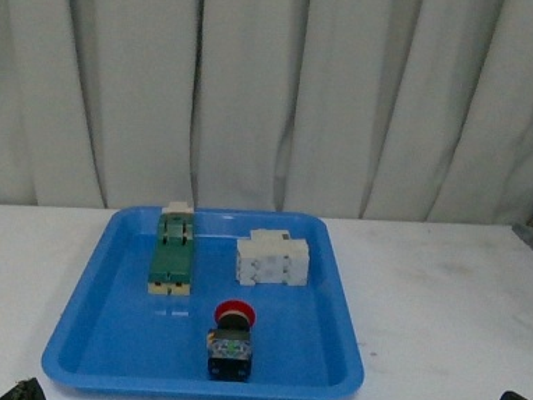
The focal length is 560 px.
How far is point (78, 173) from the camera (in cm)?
71.3
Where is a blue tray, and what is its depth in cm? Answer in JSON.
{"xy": [115, 347], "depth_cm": 51.7}
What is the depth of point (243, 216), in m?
0.709
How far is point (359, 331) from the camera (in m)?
0.547
